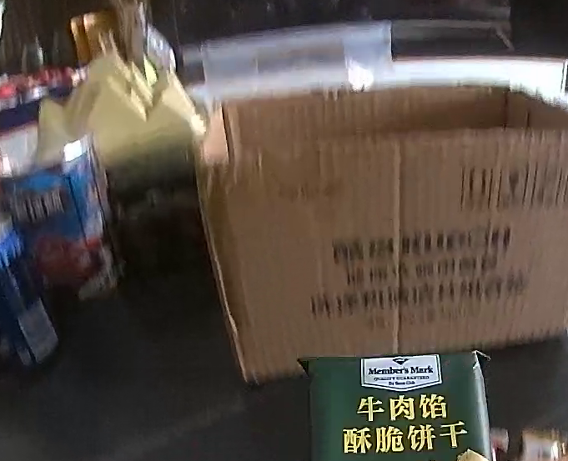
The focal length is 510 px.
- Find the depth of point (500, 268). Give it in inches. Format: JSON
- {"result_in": 11.5}
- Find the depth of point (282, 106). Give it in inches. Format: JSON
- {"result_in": 15.4}
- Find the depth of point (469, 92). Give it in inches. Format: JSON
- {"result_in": 15.2}
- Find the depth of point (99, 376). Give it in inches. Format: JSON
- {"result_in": 14.3}
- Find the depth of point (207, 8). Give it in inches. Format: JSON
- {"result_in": 62.4}
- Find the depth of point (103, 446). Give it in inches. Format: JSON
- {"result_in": 11.9}
